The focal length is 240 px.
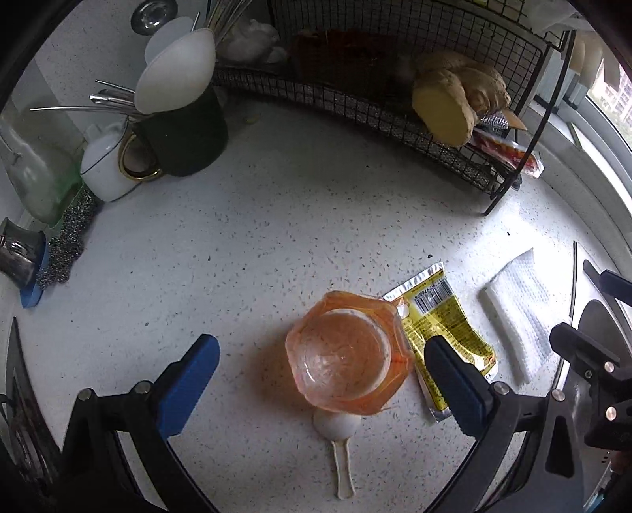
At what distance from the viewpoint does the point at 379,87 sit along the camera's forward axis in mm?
177

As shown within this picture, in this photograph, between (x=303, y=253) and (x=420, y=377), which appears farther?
(x=303, y=253)

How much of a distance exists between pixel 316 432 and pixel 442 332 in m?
0.11

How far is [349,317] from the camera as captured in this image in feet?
0.33

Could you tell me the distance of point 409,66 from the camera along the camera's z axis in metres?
0.16

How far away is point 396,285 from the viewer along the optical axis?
0.531 ft

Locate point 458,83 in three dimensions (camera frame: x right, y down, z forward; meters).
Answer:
(0.105, -0.134, 0.119)

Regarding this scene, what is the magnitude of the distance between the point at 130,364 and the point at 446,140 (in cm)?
30.0

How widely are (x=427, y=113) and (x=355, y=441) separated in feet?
0.75

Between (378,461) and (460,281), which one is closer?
(378,461)

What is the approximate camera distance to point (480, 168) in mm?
155

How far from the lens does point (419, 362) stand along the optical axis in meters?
0.14

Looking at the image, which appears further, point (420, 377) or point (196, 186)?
point (196, 186)

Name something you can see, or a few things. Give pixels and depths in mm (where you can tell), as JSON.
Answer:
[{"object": "yellow sachet", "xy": [446, 336]}, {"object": "white pot", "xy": [103, 170]}, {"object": "white plastic spoon", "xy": [340, 442], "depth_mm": 124}, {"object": "orange plastic cup", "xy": [344, 355], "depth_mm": 96}, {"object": "glass bottle", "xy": [32, 174]}]

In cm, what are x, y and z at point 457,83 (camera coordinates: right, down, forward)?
(10.3, -13.3, 11.9)

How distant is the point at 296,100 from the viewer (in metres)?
0.21

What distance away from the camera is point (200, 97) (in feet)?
0.49

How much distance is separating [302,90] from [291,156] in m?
0.07
